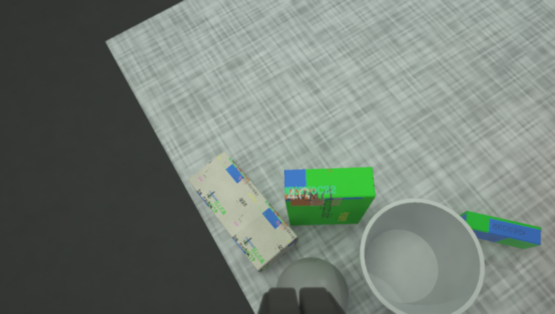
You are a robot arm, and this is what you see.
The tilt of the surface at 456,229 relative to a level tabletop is 84°.
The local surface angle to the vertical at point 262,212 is 90°.
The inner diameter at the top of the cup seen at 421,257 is 77 mm.
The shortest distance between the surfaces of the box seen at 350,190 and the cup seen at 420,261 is 7 mm.
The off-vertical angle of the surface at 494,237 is 2°.
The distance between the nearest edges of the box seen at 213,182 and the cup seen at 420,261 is 50 mm.
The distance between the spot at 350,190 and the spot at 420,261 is 113 mm.
